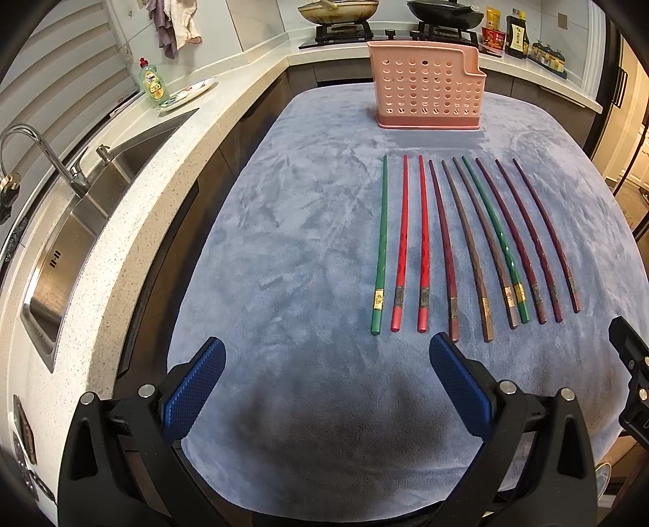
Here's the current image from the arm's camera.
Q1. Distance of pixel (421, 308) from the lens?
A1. Approximately 200 mm.

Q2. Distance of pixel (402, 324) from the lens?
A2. Approximately 200 mm.

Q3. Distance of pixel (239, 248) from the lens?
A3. Approximately 277 mm.

